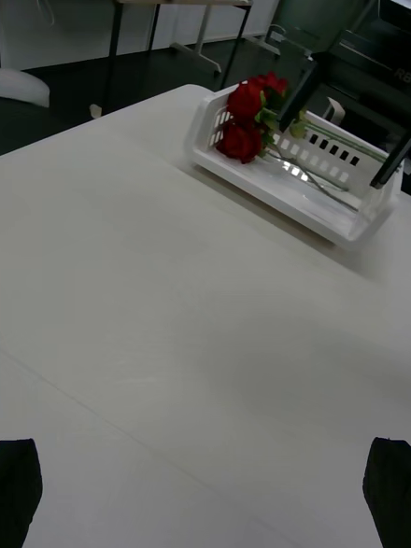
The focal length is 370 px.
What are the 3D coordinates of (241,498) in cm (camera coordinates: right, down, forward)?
(3.1, 19.7, 31.9)

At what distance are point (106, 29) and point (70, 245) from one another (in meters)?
2.782

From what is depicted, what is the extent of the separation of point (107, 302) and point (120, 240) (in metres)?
0.107

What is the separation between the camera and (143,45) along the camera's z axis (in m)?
3.138

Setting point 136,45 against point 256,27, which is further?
point 256,27

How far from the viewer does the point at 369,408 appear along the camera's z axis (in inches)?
16.89

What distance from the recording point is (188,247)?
1.717 ft

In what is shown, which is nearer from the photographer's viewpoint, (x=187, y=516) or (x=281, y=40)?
(x=187, y=516)

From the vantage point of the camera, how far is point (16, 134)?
1805 mm

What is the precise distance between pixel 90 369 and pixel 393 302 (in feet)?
1.571

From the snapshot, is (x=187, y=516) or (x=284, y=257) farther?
(x=284, y=257)

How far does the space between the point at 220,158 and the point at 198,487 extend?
57.9cm

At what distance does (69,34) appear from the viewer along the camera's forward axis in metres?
2.326

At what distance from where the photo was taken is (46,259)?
1.411 feet

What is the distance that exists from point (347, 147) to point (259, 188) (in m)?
0.280

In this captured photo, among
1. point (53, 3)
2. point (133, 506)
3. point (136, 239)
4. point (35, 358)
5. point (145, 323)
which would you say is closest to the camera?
point (133, 506)

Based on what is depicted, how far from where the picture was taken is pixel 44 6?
207.3 cm

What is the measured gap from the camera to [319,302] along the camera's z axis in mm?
532

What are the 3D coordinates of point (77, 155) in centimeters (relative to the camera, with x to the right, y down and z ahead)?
(-20.8, -19.5, 59.4)

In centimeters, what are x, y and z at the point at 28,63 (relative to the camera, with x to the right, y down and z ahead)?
(-108.6, -129.3, 220.4)

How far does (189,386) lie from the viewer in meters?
0.377

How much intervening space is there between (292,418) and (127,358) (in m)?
0.186

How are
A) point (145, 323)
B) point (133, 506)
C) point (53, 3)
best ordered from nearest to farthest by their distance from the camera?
point (133, 506) → point (145, 323) → point (53, 3)
